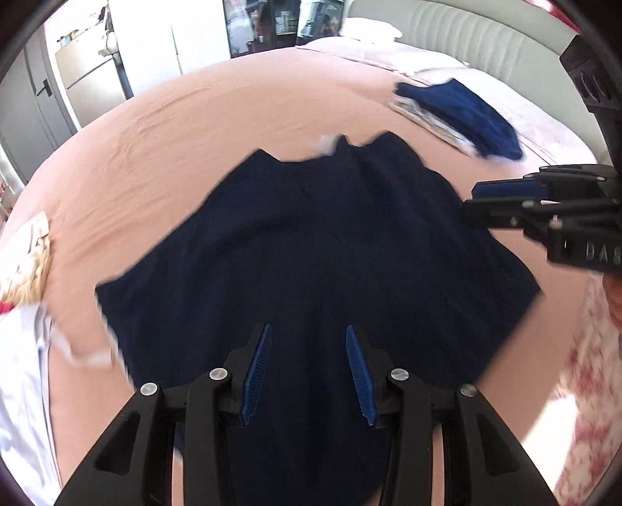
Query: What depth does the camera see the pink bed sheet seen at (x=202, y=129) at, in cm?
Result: Looks like 33.0 cm.
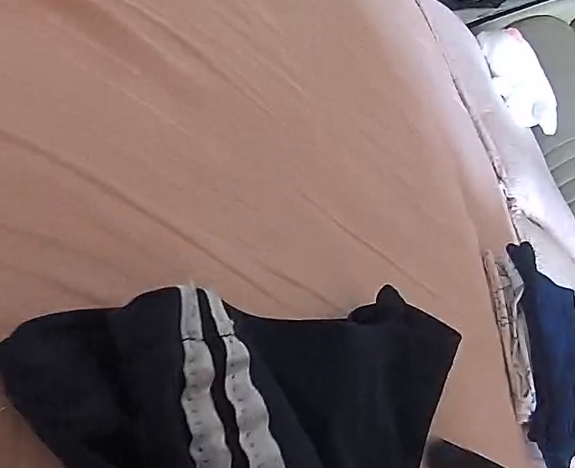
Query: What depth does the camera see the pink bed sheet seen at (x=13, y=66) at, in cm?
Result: Looks like 15.4 cm.
